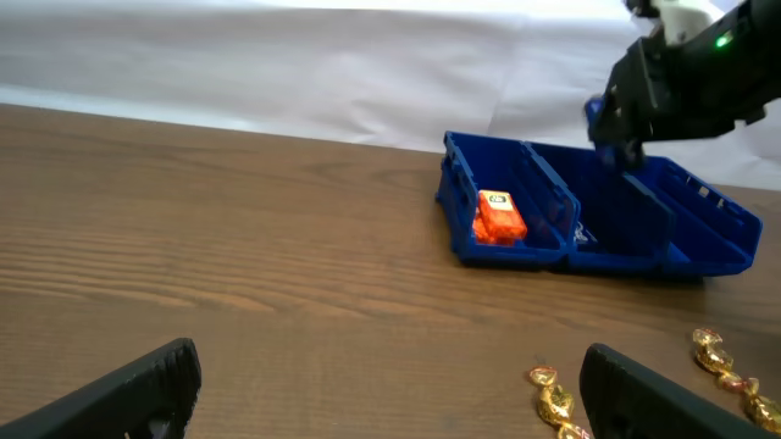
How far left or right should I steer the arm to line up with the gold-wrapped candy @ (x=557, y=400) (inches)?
4.8in right

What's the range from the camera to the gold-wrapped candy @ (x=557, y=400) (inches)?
approx. 11.1in

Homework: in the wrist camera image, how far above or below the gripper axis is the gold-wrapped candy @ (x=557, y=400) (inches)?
6.5in down

